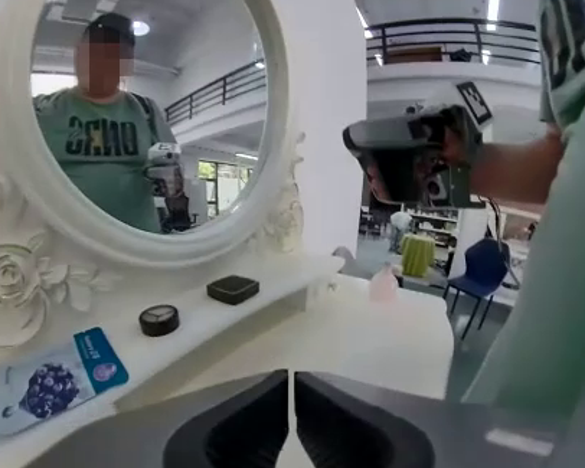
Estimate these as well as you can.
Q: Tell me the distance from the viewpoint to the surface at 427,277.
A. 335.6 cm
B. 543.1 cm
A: A.
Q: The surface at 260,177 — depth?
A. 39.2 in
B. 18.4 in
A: B.
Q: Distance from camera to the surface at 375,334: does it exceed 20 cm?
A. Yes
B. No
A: A.
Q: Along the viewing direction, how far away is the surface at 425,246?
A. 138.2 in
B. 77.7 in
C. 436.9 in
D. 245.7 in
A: A.
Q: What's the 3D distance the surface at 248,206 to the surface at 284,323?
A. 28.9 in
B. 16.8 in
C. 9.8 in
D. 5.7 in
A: C.
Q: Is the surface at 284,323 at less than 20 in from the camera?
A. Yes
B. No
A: A.
